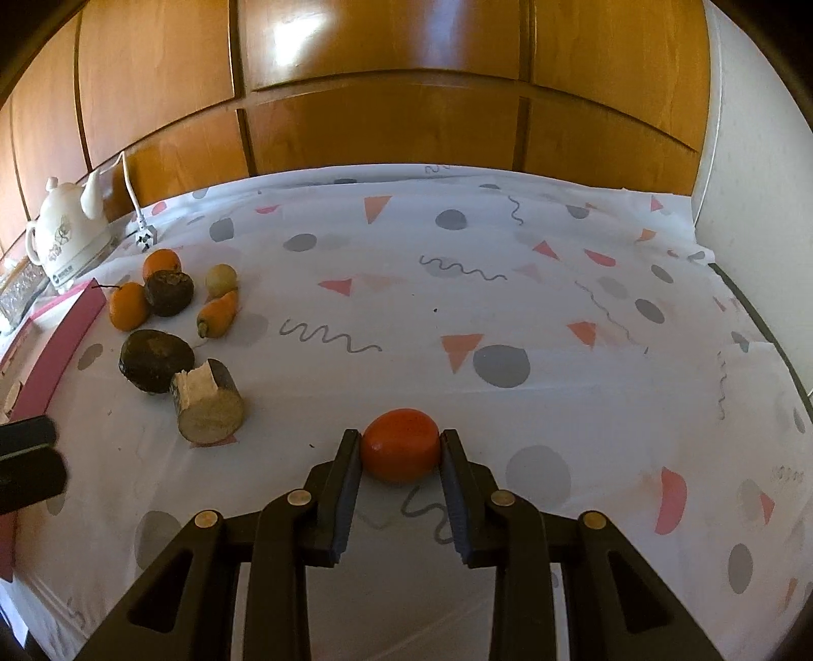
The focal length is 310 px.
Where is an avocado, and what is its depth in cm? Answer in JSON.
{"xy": [167, 290], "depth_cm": 18.3}
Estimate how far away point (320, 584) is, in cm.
8.6
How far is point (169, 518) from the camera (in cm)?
9.5
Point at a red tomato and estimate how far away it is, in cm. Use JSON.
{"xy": [399, 444], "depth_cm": 10.7}
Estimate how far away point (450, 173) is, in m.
0.36
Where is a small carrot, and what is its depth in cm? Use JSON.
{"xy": [216, 318], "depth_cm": 16.9}
